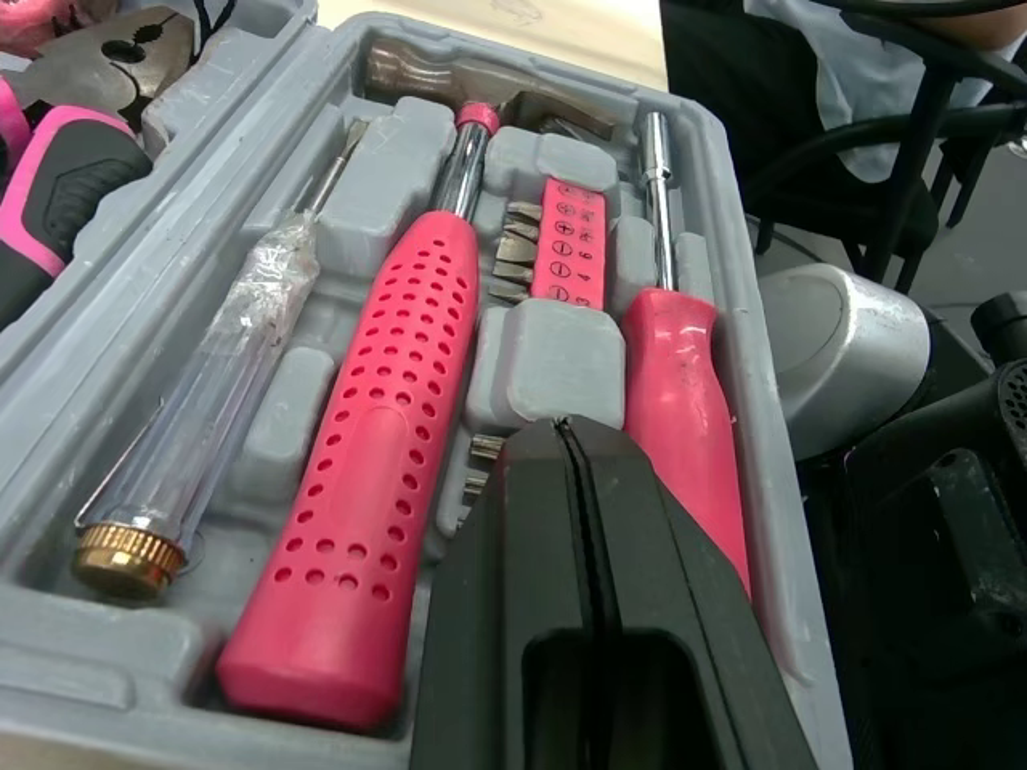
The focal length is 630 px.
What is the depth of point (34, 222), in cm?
10.6
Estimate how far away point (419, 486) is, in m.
0.095
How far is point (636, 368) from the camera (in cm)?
12.2
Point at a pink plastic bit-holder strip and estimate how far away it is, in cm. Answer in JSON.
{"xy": [565, 241], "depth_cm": 13.8}
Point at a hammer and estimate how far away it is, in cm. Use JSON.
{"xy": [387, 435], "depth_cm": 9.3}
